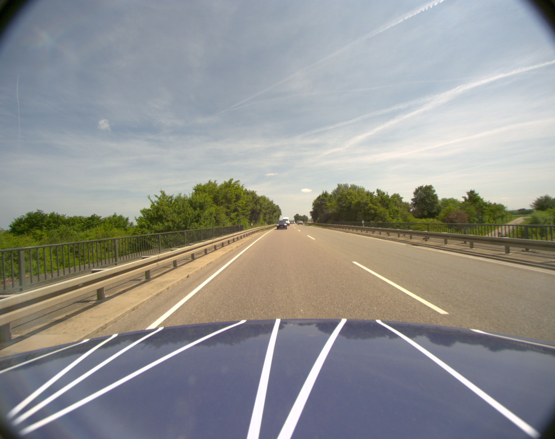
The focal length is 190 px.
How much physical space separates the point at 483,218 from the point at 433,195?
42.8 feet

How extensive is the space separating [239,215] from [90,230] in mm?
23619

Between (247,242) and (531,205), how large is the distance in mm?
119455

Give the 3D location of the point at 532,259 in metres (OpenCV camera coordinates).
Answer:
(8.62, 1.29, 6.63)

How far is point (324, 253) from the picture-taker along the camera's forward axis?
927 centimetres

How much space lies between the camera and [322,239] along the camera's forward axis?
15.7m

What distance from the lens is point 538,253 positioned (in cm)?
601

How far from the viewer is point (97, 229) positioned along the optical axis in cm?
3112

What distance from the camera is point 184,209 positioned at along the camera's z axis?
20.0 metres

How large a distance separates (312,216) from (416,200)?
3340cm

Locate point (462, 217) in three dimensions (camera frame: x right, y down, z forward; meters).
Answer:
(43.97, -0.97, 46.64)

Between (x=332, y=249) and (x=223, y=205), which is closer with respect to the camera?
(x=332, y=249)

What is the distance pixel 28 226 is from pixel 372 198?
48026 millimetres

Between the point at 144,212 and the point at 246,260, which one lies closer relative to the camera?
the point at 246,260

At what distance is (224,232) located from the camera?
19.4 meters

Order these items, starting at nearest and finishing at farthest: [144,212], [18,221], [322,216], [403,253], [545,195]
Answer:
1. [403,253]
2. [144,212]
3. [18,221]
4. [322,216]
5. [545,195]

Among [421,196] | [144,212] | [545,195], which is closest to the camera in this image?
[144,212]

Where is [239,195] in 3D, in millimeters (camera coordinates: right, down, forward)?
(-6317, -4123, 31121)

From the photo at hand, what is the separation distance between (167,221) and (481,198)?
261 feet

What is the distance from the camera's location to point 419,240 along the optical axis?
12.5 metres

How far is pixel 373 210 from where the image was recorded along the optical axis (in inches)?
1104

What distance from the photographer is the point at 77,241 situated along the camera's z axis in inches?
979

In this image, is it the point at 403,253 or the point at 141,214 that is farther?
the point at 141,214
